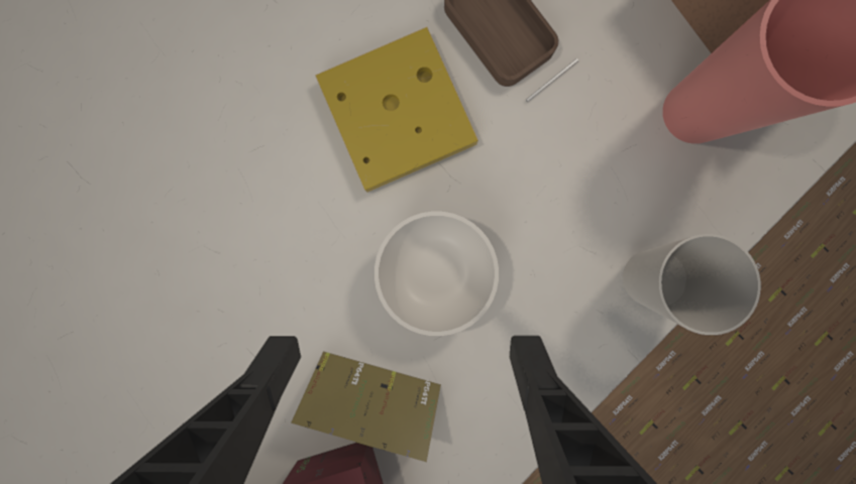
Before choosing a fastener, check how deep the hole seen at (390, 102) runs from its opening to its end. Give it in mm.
5

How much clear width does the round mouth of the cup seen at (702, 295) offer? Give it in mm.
59

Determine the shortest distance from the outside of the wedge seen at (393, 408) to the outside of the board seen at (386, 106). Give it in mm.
128

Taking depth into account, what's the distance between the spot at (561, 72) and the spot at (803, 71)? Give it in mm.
145

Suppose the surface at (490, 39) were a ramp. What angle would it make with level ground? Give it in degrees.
0

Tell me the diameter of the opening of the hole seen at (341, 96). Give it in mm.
7

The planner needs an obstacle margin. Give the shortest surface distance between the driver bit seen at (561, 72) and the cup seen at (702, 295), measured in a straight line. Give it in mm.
144

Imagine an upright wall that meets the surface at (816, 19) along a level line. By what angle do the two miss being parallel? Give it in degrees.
7

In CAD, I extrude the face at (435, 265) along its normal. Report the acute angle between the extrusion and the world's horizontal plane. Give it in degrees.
90

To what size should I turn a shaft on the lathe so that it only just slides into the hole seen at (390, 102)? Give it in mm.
13

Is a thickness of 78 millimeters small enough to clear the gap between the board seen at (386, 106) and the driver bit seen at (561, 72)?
nope

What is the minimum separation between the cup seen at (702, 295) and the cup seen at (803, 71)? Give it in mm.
73

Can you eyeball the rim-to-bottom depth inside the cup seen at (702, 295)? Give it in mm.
49

